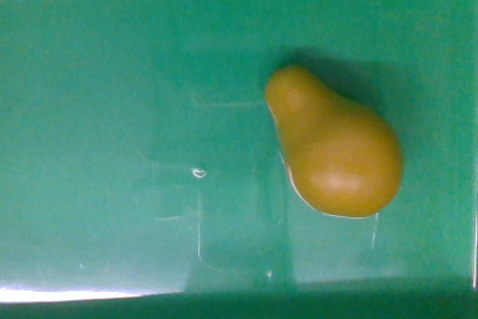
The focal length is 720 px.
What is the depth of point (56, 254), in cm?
47.1
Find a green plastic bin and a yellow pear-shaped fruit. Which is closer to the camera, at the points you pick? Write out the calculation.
Green plastic bin: at (47, 178), depth ≈ 46.2 cm
Yellow pear-shaped fruit: at (344, 155), depth ≈ 38.8 cm
Compare the depths: 38.8 < 46.2
Answer: yellow pear-shaped fruit
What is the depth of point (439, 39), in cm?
43.8
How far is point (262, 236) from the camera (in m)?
0.464
